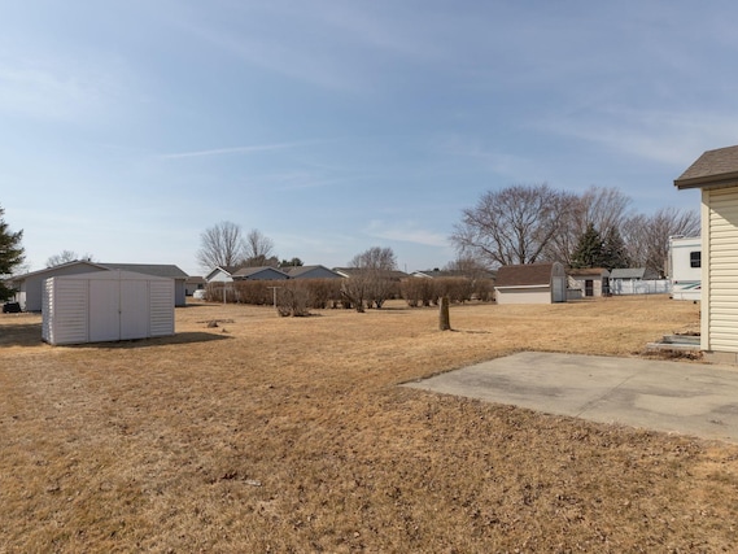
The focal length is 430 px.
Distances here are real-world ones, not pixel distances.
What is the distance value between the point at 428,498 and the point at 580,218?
60.0m

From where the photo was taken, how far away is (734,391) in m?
5.59

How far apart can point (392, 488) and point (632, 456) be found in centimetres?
208

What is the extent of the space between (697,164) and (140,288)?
48.8 feet

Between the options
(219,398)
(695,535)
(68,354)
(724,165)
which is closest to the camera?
(695,535)

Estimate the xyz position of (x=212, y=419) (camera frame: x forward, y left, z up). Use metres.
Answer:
(5.09, 1.85, -1.68)

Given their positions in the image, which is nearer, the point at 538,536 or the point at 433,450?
the point at 538,536

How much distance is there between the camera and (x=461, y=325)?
1697 centimetres

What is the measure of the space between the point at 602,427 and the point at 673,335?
717 centimetres

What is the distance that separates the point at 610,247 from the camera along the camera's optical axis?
2233 inches

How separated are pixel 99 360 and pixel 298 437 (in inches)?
306

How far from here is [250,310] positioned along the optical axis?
1161 inches

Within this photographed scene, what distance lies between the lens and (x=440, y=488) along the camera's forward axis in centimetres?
323

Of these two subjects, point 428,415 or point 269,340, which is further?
point 269,340

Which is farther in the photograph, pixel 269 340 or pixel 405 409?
pixel 269 340

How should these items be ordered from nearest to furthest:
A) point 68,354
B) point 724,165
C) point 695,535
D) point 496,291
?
point 695,535, point 724,165, point 68,354, point 496,291

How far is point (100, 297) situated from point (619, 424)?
13814 millimetres

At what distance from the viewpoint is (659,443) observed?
3.89 metres

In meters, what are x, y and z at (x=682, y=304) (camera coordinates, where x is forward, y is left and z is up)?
(26.14, -18.97, -1.65)

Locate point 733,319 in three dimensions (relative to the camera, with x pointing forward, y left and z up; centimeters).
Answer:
(735, -619, -73)

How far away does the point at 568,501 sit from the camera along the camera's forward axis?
2.95 metres

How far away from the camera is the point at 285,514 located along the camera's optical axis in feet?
9.62

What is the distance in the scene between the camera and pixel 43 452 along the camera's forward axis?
13.6 feet
